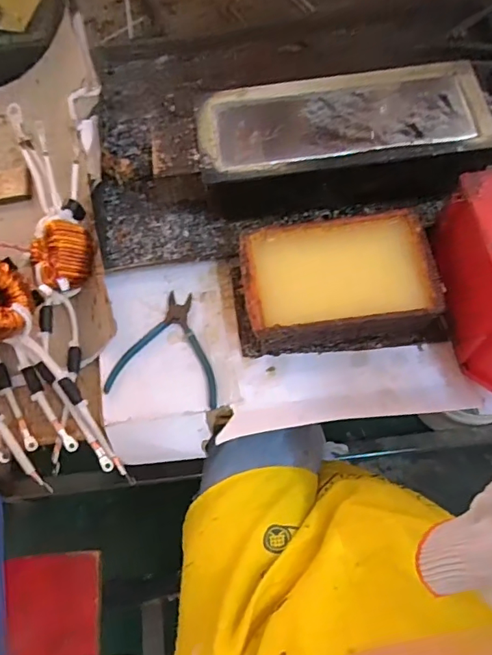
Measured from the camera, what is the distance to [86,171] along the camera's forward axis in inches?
24.36

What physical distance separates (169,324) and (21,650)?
0.39m

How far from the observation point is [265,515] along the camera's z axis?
1.610ft

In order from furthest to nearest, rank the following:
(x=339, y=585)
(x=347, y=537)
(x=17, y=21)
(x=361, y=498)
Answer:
(x=17, y=21), (x=361, y=498), (x=347, y=537), (x=339, y=585)

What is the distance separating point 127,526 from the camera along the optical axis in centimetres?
114.5

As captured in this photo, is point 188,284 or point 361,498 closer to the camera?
point 361,498

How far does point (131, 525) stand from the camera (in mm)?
1149

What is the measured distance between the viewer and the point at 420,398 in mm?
527

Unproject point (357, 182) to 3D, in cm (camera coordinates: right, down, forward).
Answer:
(13.6, -17.5, 62.2)

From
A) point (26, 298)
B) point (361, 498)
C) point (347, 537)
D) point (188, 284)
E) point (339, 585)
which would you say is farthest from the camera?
point (188, 284)

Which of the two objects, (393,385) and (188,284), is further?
(188,284)

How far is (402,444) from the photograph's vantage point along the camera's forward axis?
43.51 inches

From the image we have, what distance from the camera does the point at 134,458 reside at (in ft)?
1.81

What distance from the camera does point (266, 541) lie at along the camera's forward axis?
18.46 inches

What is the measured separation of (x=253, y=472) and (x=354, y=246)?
0.27 meters

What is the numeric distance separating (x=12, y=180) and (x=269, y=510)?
1.811ft

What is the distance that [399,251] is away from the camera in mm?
545

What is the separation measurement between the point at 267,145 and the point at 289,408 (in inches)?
12.13

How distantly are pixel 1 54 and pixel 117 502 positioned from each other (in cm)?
90.7

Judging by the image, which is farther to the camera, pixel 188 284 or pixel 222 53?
pixel 222 53

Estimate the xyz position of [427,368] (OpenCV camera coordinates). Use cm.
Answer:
(20.5, 4.7, 55.7)

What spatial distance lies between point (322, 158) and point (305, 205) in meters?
0.06

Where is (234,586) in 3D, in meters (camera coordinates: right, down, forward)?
(-0.011, 0.234, 0.429)
